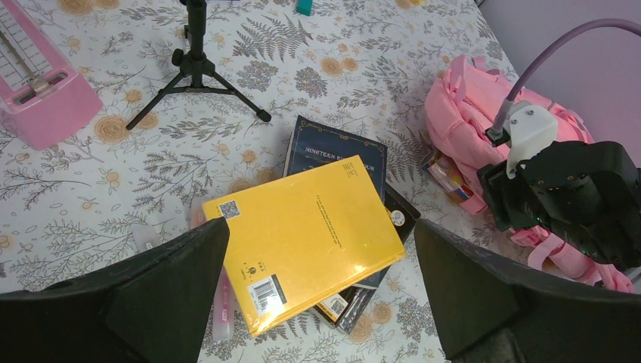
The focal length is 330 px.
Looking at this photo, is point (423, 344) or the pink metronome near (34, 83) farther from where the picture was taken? point (423, 344)
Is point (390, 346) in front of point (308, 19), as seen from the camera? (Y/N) Y
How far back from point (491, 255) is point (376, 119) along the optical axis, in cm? 47.7 cm
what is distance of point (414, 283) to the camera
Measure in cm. 48.6 cm
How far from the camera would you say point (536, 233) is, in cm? 49.5 cm
